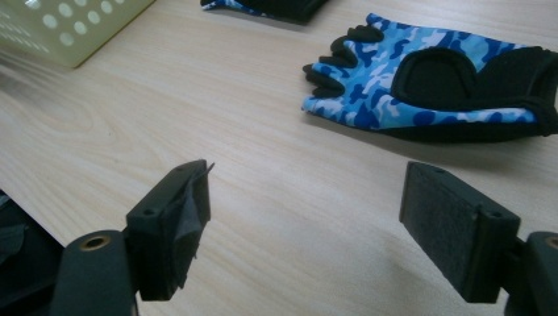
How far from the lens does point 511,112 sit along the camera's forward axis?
11.6 cm

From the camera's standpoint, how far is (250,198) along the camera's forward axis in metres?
0.15

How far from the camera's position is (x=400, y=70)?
0.509ft

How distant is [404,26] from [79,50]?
25.7 centimetres

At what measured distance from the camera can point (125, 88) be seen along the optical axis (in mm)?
220

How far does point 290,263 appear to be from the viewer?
0.13m

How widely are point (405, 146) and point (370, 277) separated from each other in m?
0.07

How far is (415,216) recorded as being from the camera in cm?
9.1

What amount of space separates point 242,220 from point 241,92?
8.9cm

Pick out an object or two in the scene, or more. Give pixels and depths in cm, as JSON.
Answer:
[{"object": "blue glove", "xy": [427, 79], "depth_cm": 15.2}]

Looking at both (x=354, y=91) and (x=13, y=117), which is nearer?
(x=354, y=91)

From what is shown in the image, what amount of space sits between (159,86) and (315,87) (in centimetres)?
11.7

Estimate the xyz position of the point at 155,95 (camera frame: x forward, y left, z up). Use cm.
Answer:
(20.8, 8.9, 4.6)

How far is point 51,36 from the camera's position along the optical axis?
22.3 cm

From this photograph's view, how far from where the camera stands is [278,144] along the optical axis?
0.534 feet

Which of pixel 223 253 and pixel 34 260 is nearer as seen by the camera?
pixel 223 253

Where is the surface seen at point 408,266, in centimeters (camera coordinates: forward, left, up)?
(11.6, -5.3, -4.4)
